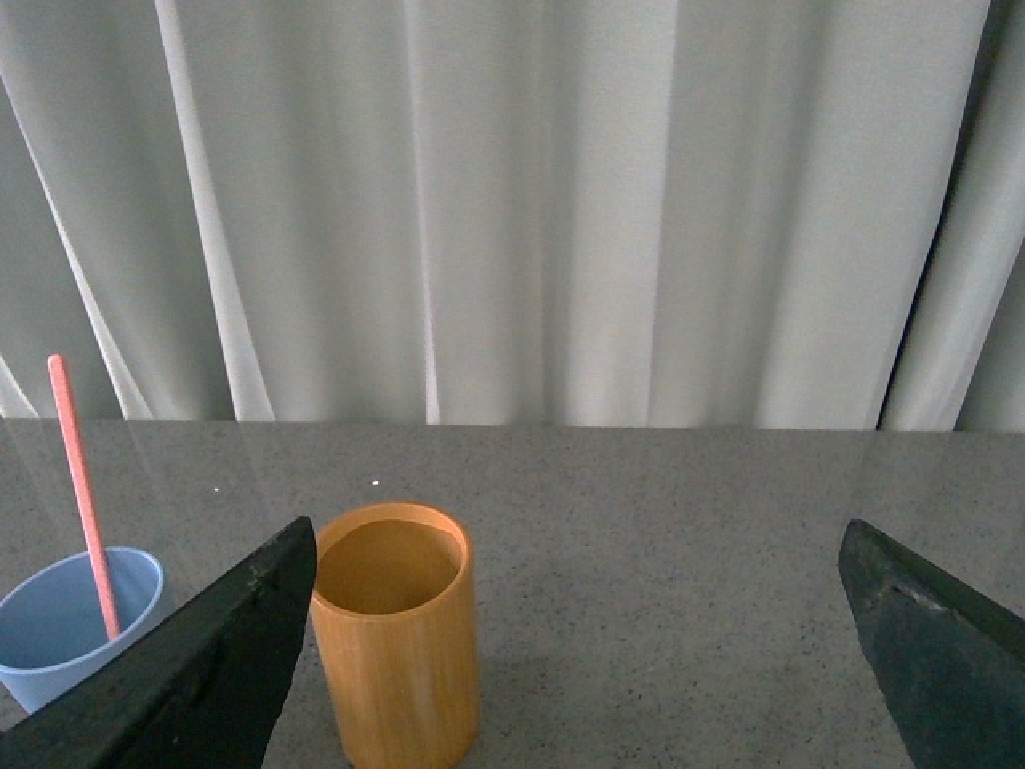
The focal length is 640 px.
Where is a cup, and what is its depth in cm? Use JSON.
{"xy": [393, 588], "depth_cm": 35.8}
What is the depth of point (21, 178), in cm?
56.7
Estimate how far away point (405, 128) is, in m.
0.526
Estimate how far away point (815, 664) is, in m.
0.400
